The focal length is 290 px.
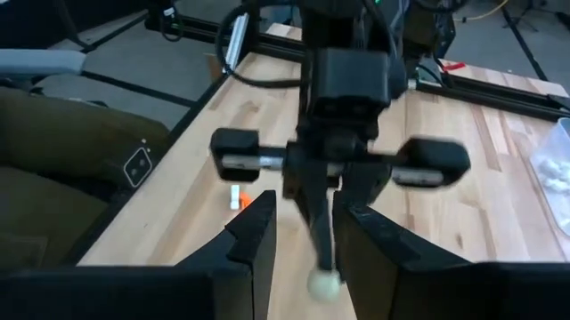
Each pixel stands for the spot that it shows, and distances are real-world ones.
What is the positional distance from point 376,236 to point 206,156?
1.359ft

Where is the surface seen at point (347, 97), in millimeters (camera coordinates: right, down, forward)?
(38, -36, 169)

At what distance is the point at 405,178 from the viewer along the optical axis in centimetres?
22.8

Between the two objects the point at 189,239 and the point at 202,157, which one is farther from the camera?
the point at 202,157

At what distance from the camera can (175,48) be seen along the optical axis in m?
2.319

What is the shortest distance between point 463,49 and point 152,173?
3.146 meters

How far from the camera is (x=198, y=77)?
2053 millimetres

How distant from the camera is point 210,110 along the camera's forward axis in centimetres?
53.6

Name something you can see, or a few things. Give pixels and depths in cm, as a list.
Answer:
- tan-grey trinket [322, 284]: 18.0 cm

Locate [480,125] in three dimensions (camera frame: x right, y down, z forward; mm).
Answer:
(397, -67, 575)

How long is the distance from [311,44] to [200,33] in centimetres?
57.7

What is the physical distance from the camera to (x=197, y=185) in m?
0.418

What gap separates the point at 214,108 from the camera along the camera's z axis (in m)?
0.541

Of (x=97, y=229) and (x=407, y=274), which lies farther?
(x=97, y=229)

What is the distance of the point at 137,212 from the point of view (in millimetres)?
379

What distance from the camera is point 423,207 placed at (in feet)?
1.396

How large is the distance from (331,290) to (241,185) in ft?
0.867

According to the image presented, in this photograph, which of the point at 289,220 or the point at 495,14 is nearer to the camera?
the point at 289,220
